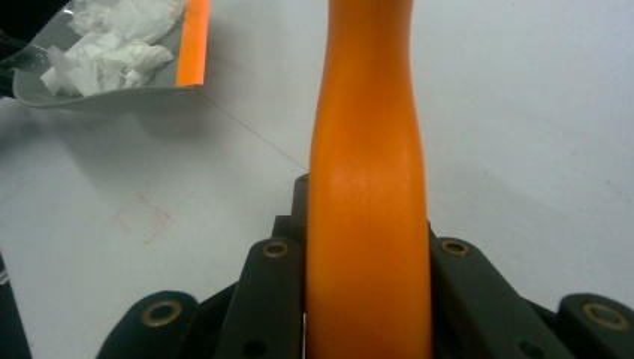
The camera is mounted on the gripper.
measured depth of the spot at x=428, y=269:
0.070 metres
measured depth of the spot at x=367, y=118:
0.074 metres
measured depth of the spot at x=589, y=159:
0.170 metres
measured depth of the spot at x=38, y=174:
0.283 metres
